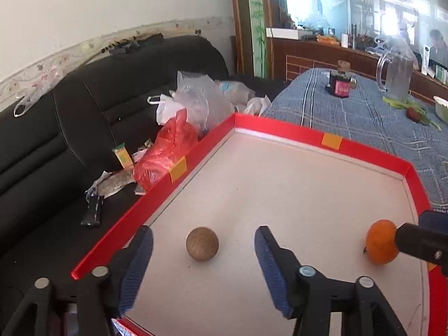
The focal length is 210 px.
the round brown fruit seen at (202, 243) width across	2.3 centimeters
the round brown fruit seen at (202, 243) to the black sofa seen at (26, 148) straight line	85.5 centimeters
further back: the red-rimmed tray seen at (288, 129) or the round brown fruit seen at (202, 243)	the red-rimmed tray
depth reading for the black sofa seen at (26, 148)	61.5 centimeters
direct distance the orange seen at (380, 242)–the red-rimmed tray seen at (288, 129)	17.8 centimeters
